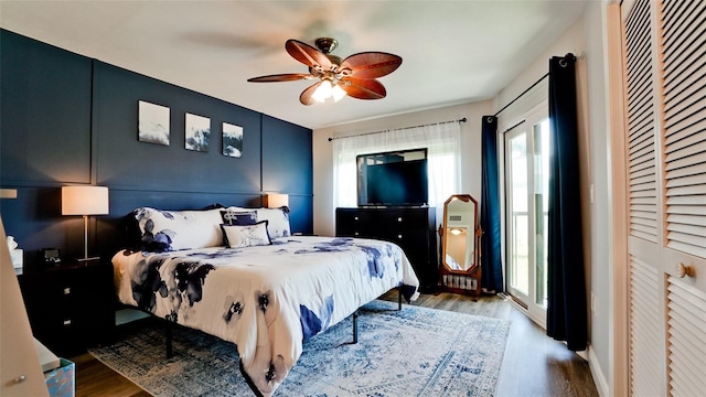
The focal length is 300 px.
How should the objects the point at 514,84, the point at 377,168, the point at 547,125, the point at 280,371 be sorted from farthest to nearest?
the point at 377,168 > the point at 514,84 > the point at 547,125 > the point at 280,371

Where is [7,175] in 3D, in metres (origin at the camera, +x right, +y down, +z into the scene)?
(-2.59, -0.17, 2.27)

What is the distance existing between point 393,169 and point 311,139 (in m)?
1.72

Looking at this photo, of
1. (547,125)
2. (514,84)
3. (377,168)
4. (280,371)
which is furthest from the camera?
(377,168)

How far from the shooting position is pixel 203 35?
93.1 inches

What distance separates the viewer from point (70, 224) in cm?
258

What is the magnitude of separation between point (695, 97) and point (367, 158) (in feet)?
12.8

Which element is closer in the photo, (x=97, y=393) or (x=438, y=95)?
(x=97, y=393)

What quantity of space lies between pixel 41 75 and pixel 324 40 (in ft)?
7.57

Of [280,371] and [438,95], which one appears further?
[438,95]

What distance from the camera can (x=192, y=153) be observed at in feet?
11.5

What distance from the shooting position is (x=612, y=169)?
59.5 inches

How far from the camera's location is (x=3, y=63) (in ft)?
7.41

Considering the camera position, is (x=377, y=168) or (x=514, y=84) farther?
(x=377, y=168)

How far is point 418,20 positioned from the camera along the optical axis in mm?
2211

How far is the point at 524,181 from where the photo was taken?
320cm

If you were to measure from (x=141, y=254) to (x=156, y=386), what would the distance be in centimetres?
108

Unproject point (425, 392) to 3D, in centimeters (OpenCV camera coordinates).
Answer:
(43, 115, 180)

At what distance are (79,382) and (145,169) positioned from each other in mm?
1900

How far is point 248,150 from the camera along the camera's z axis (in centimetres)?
416

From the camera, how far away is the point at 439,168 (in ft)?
13.8

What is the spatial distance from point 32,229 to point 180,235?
1025 millimetres

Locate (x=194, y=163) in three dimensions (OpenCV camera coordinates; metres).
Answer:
(-1.85, -0.41, 3.53)
